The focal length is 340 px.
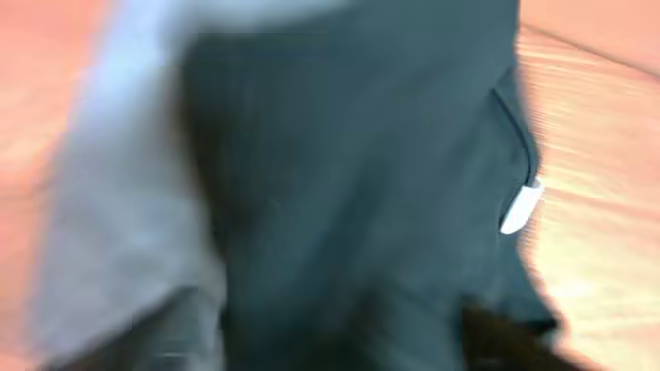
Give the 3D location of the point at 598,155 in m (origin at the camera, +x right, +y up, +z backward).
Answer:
(0.299, 0.035, -0.371)

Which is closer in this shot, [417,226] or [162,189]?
[162,189]

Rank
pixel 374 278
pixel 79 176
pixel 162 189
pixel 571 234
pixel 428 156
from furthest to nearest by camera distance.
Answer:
pixel 571 234 → pixel 428 156 → pixel 374 278 → pixel 162 189 → pixel 79 176

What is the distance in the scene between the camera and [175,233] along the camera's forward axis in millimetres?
279

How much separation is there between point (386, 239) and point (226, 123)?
17.8cm

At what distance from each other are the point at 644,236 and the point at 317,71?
1.338 feet

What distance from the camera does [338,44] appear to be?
32.2cm

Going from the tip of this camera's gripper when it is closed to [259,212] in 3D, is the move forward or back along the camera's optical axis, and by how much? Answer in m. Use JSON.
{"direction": "forward", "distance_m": 0.194}

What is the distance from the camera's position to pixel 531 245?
33.9 cm

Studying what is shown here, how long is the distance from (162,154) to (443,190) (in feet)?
0.850

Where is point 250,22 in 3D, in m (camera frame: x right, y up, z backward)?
(-0.075, 0.151, -0.306)

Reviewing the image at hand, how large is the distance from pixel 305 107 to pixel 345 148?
5.3 centimetres

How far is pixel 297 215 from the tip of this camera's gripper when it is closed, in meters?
0.201

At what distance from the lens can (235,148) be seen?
293 mm

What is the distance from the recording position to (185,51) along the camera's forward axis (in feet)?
0.956

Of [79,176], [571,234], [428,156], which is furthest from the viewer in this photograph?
[571,234]

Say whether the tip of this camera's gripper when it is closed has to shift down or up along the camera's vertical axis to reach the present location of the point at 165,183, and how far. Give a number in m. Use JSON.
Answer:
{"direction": "up", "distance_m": 0.036}

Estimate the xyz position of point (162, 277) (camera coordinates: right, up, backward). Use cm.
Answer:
(-13.5, -7.3, -26.6)

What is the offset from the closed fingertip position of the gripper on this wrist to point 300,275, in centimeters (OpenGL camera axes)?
(-2.6, -4.4, -19.6)

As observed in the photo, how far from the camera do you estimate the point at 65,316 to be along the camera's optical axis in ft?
0.782

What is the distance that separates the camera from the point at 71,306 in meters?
0.240

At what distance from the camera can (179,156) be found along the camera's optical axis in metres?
0.287

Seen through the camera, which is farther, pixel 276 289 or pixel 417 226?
pixel 417 226

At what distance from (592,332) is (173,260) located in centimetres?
42.0

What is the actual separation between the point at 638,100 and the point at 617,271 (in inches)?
8.00

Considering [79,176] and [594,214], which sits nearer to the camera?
[79,176]

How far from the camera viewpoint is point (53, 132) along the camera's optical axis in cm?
24.7
